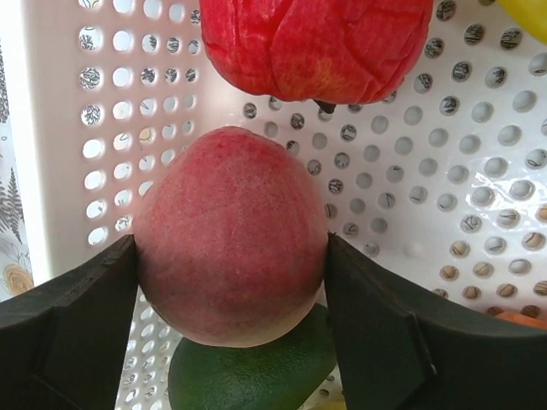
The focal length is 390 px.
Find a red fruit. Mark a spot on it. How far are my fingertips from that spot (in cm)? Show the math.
Where the fingertips would meet: pixel (233, 244), depth ≈ 14.9 cm
Red fruit: pixel (321, 25), depth ≈ 8.7 cm
Forward = object depth - fingertip depth = 8.7 - 14.9 = -6.2 cm
Right of the fingertips ≈ 2.0 cm
Down from the fingertips ≈ -5.7 cm
Distance = √(forward² + right² + down²) = √((-6.2)² + 2.0² + (-5.7)²) = 8.7 cm
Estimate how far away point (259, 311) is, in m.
0.118
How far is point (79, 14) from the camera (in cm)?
10.8
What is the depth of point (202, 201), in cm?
12.1
